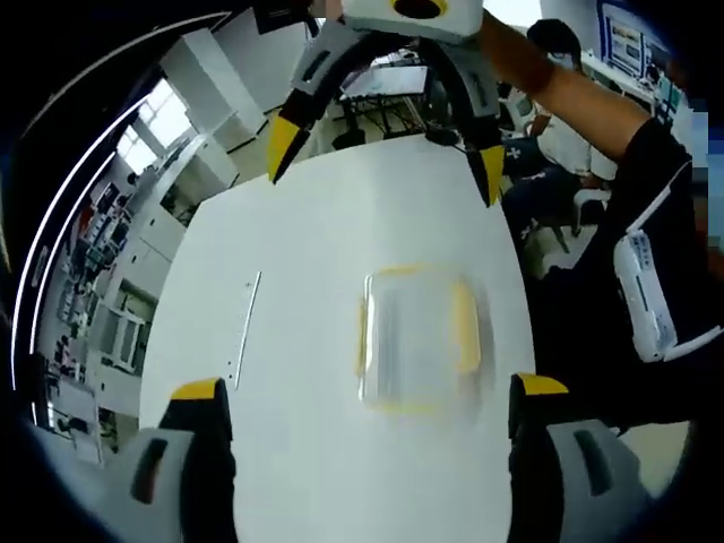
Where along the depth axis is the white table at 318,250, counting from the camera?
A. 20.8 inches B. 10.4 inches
A

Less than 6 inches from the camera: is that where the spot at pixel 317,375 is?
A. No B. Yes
A

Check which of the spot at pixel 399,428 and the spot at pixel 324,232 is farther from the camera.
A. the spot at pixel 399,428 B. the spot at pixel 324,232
B

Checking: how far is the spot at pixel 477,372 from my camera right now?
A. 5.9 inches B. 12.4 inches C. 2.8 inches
B

